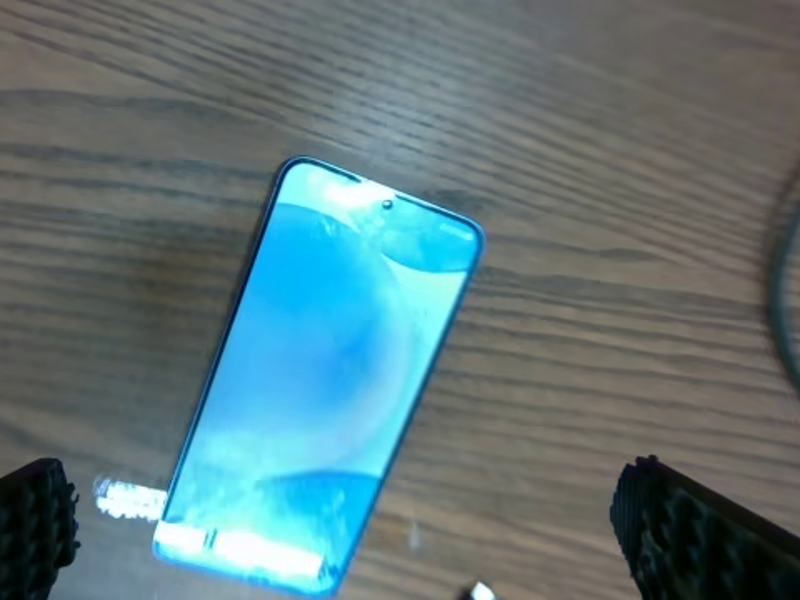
Input: Calculate the tool-frame translation, excluding approach, that aligns the gripper with the phone at 364,255.
Output: right by 11 mm, then up by 5 mm
Input: remaining gripper advance to the phone at 364,255?
Output: 102 mm
